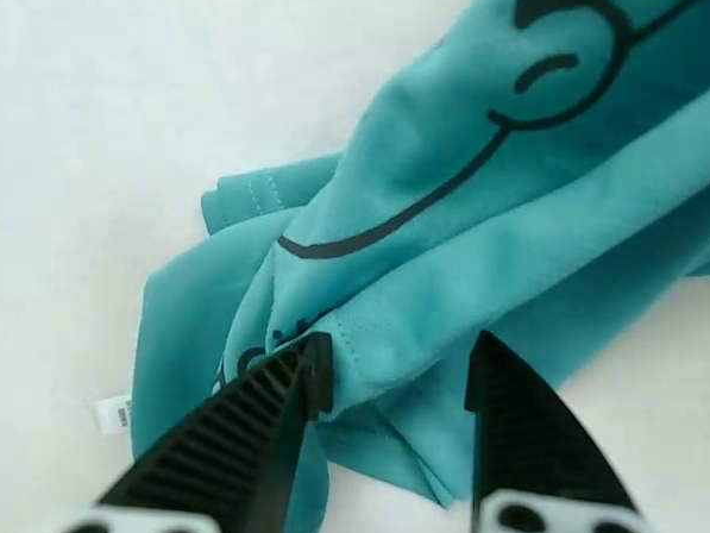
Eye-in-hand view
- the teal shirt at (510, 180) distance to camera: 0.116 m.
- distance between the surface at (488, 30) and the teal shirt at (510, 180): 0.031 m.
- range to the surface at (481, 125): 0.111 m.
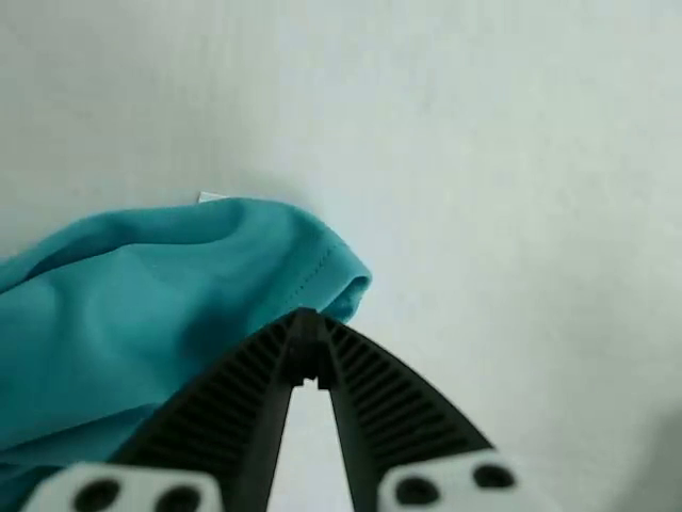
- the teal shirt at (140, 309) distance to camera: 0.148 m.
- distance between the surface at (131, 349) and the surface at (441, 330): 0.104 m.
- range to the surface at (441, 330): 0.175 m.
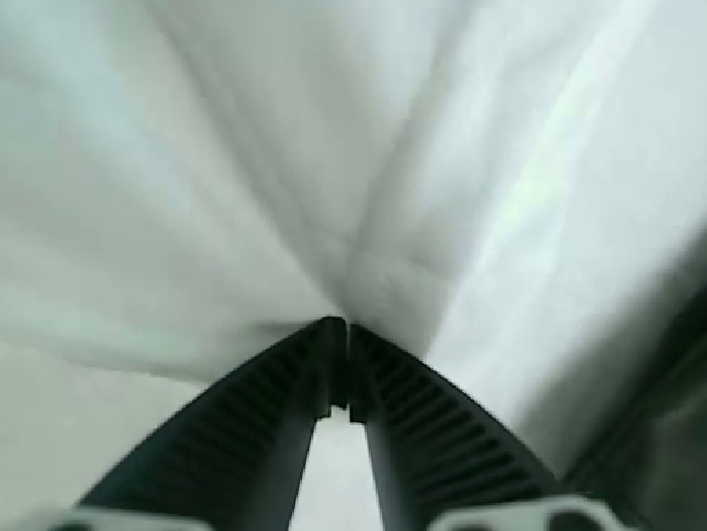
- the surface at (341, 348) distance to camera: 0.129 m.
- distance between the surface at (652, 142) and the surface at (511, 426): 0.069 m.
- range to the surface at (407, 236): 0.128 m.
